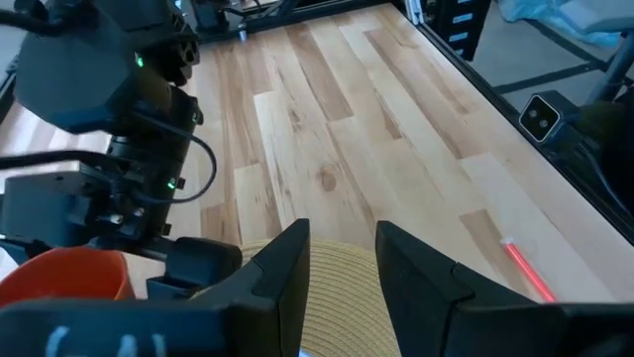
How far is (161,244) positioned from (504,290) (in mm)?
229

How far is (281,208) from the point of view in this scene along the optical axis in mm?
372

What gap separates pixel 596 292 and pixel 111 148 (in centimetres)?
42.1

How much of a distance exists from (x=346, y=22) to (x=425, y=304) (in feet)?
2.208

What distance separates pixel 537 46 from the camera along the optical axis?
2.400m

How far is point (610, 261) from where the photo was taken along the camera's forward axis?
0.302 meters

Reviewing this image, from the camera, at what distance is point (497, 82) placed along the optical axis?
7.072ft

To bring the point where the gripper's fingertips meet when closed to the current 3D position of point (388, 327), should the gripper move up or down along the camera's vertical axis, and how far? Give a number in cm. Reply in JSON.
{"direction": "down", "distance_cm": 11.0}

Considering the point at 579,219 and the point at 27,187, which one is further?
the point at 579,219

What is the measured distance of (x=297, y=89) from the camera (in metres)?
0.516

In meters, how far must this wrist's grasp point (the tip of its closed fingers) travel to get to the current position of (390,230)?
0.018

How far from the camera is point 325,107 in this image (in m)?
0.481

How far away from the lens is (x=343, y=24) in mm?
640

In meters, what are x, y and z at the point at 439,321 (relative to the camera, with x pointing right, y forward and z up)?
(0.024, 0.065, -0.028)

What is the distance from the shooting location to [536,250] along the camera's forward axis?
12.41 inches

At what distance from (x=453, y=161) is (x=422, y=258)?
1.148 ft

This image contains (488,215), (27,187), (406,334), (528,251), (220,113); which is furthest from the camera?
(220,113)

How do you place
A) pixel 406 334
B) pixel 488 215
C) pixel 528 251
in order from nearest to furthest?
pixel 406 334, pixel 528 251, pixel 488 215

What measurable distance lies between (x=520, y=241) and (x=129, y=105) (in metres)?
0.361

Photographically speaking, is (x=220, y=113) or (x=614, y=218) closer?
(x=614, y=218)

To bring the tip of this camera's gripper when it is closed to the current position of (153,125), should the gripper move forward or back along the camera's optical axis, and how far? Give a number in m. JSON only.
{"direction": "forward", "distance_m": 0.112}

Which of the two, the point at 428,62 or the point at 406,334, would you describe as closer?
the point at 406,334

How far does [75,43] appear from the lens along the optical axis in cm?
18.1

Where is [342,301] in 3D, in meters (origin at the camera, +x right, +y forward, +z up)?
(0.021, 0.299, -0.112)

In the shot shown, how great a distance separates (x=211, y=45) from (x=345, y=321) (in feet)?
1.899

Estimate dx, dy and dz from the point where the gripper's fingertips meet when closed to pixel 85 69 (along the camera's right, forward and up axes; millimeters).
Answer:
(-144, 72, 83)

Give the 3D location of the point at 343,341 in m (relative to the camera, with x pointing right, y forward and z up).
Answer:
(0.021, 0.278, -0.139)
